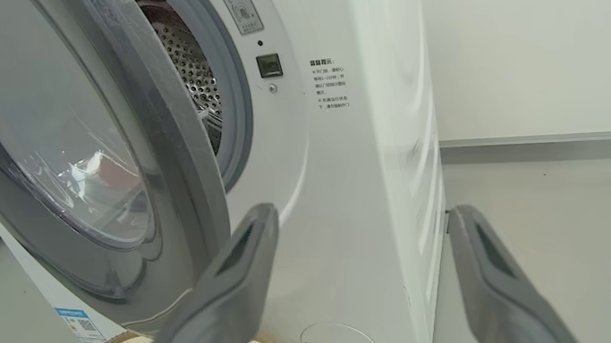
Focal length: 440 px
Query: Between pixel [360, 154] and pixel [572, 41], how much farther out is the latter?
[A] 354 millimeters
[B] 208 millimeters
Result: [A] 354 millimeters
